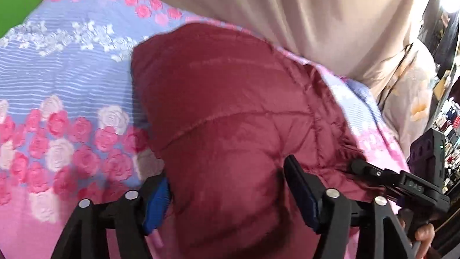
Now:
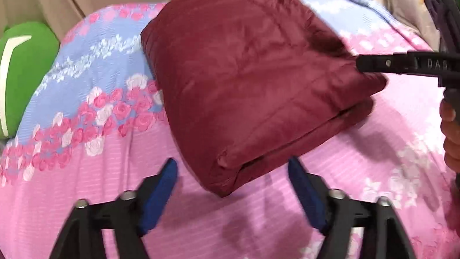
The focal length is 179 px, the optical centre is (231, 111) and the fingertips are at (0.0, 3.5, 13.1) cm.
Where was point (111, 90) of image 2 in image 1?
[75, 111]
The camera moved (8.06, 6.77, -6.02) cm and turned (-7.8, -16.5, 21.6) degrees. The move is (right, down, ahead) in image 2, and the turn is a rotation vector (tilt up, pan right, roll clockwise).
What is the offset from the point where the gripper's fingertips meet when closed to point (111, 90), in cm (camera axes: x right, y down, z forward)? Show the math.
Same point in image 1: (75, 111)
Lens distortion: large, but it mostly cancels out here
Without the rotation = (75, 111) rotated by (7.8, 16.5, -21.6) degrees = (154, 128)
Parallax in x = 154 - 111 = 43 px
Pixels from centre = 154 - 231 = -77 px
Depth = (focal length * move right - pixels from centre * move ahead) / parallax = (179 * 8.06 - (-77) * (-6.02)) / 43 = (1442.74 - 463.54) / 43 = 979.2 / 43 = 22.8 cm
Right of the camera: about -18.4 cm
Down from the camera: about -3.2 cm
Offset = (right, down, depth) - fingertips = (-18.4, -3.2, 22.8) - (0.0, 3.5, 13.1) = (-18.4, -6.7, 9.7) cm
Between the fingers? no
